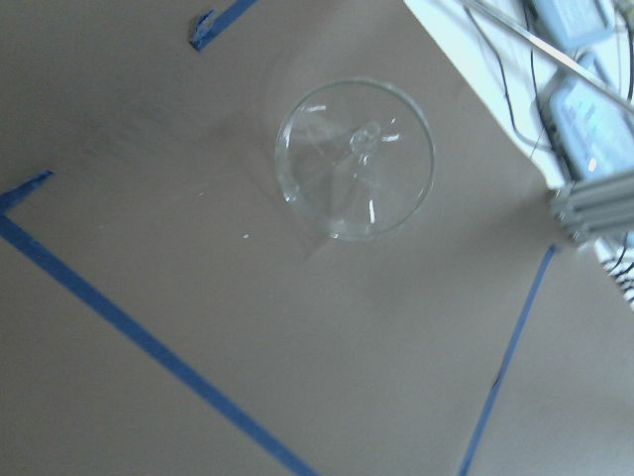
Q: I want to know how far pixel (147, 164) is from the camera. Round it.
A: about 30 centimeters
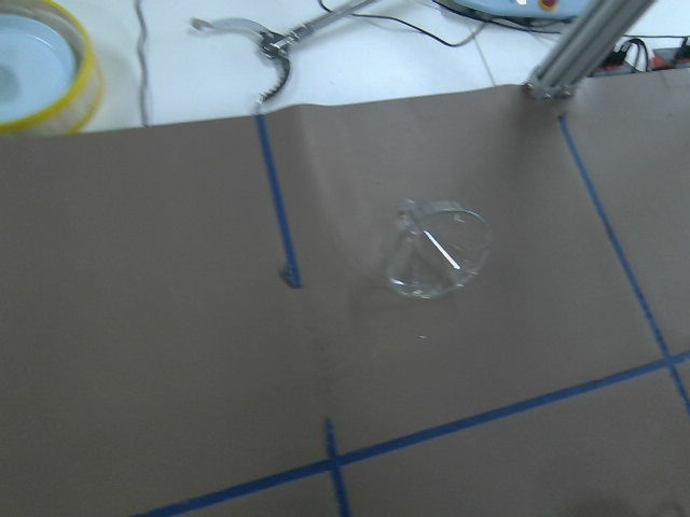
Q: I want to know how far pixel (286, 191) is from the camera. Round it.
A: about 56 centimeters
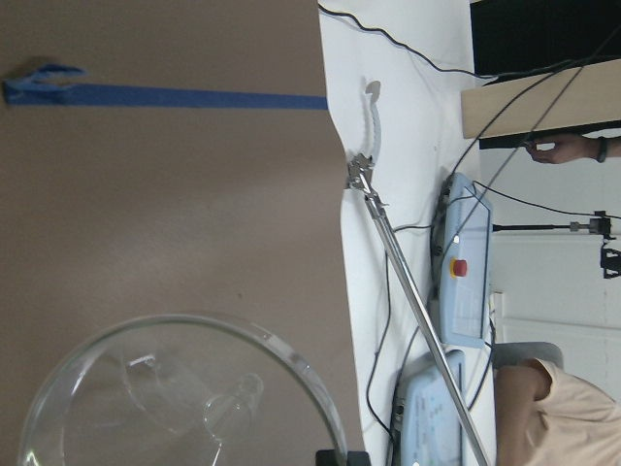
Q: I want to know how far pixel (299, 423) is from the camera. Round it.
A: about 23 centimeters
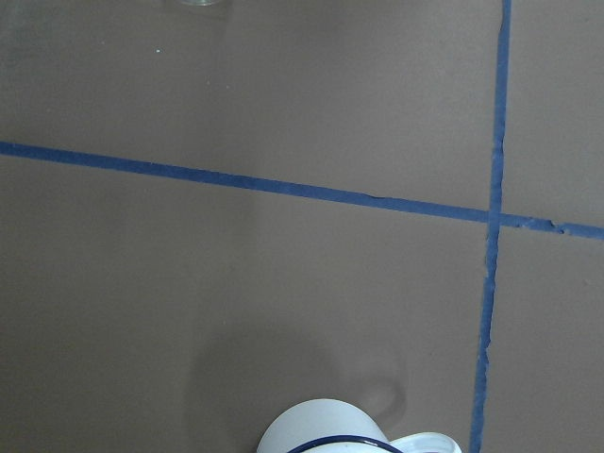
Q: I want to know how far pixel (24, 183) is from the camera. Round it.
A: about 32 centimeters
